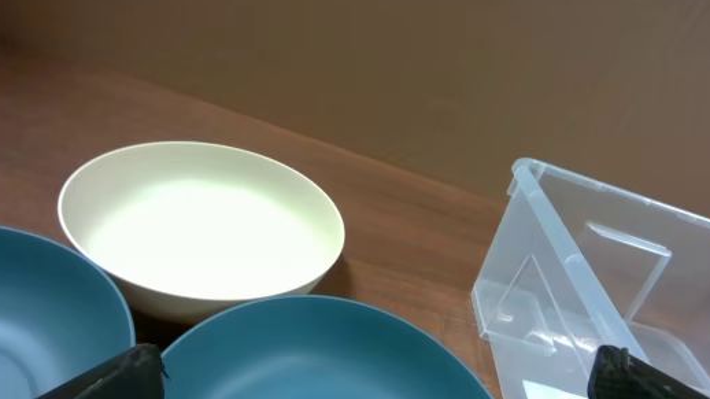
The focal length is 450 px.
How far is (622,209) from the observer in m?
0.407

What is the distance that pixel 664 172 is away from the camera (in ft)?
1.874

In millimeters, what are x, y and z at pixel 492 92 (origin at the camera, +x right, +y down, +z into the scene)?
(175, -136, 560)

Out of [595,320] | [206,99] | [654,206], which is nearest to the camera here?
[595,320]

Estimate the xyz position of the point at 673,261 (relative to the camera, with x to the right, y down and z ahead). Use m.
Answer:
(0.321, 0.062, 0.426)

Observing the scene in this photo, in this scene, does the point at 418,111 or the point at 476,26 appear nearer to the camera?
the point at 476,26

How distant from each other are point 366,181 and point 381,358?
299 millimetres

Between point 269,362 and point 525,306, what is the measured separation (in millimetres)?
200

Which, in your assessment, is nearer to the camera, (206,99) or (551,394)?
(551,394)

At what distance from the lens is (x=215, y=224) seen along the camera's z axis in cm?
40.4

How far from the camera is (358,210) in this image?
49.7 cm

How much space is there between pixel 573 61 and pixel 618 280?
0.265 m

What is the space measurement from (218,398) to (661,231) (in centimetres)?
41.7

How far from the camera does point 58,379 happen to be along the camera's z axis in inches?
9.72

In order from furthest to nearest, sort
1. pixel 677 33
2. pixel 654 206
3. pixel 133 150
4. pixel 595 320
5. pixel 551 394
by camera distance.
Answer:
pixel 677 33 → pixel 654 206 → pixel 133 150 → pixel 551 394 → pixel 595 320

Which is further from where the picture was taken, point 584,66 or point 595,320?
point 584,66

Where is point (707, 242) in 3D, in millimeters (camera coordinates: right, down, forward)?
(348, 42, 416)

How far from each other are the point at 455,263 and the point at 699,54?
1.245 ft

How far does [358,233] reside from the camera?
45.7 centimetres

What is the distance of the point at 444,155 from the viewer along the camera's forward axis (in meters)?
0.612

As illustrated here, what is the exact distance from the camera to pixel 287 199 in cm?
42.8

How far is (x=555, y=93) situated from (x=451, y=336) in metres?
0.351

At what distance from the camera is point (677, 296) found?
17.55 inches
